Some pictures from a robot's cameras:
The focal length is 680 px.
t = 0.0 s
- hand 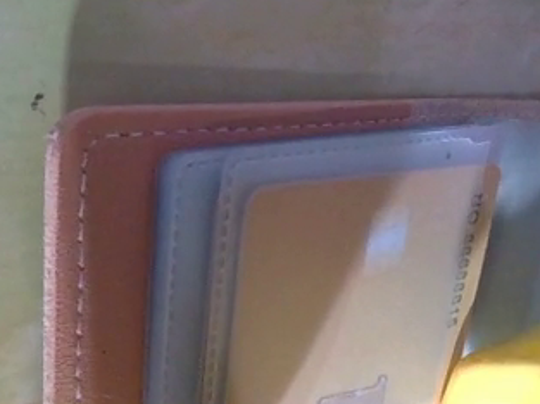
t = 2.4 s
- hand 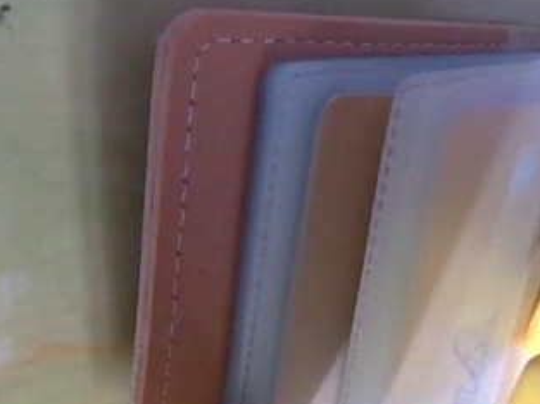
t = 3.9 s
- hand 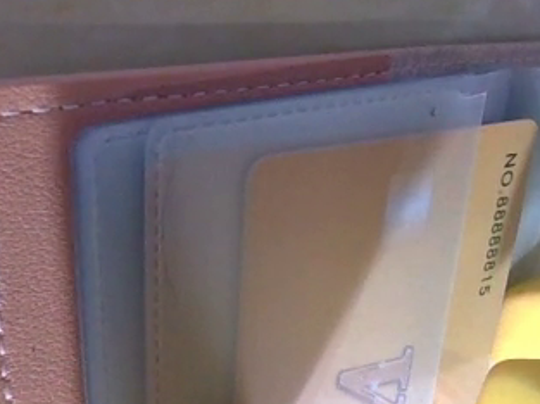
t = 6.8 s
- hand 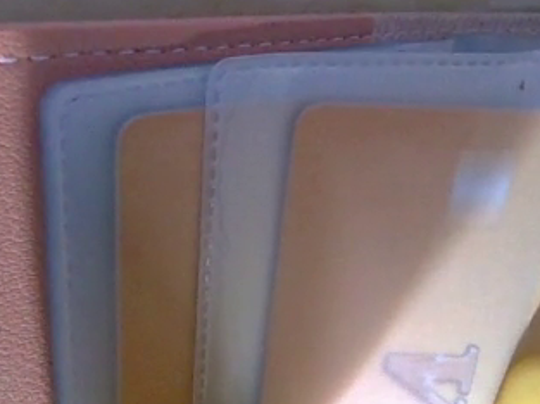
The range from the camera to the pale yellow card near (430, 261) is 9 cm.
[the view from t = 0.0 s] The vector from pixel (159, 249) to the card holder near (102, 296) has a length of 1 cm.
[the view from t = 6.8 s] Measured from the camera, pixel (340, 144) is 8 cm away.
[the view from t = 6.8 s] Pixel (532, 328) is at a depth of 10 cm.
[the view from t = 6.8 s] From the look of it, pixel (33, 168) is 7 cm from the camera.
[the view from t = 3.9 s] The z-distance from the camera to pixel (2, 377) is 8 cm.
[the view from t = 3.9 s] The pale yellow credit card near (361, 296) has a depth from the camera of 10 cm.
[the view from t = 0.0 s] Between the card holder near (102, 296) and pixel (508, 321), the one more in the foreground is the card holder near (102, 296).
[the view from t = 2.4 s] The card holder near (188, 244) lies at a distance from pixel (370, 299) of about 3 cm.
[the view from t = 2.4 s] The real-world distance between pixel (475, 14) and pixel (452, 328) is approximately 5 cm.
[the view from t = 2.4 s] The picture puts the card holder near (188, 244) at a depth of 8 cm.
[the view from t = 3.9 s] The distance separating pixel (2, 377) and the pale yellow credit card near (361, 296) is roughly 5 cm.
